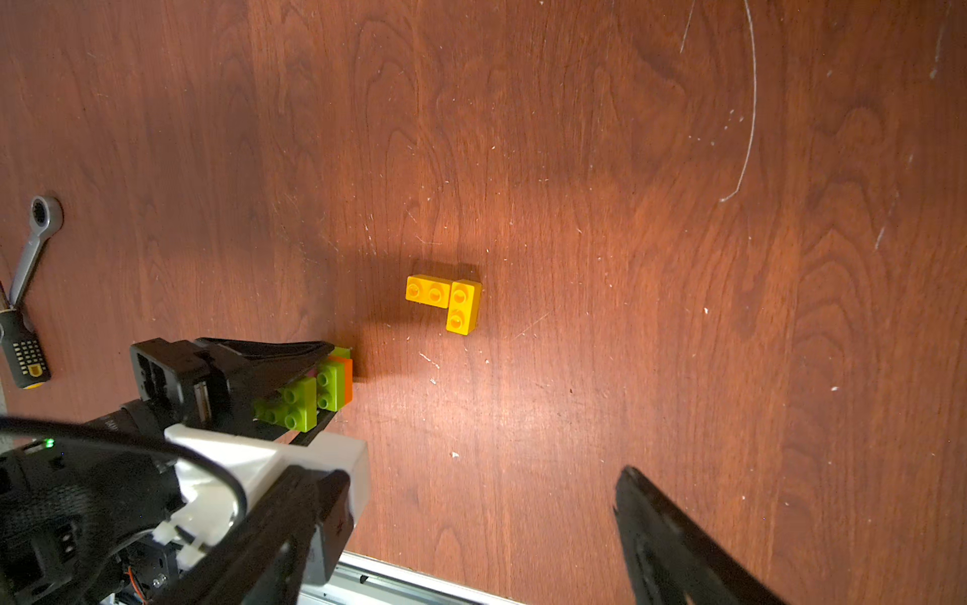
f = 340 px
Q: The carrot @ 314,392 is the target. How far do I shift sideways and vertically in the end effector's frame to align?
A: Left by 10.9 centimetres and down by 7.5 centimetres
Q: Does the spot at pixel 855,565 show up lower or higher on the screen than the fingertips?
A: Lower
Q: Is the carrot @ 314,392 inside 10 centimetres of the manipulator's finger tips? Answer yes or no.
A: No
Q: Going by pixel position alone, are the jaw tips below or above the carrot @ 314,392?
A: Below
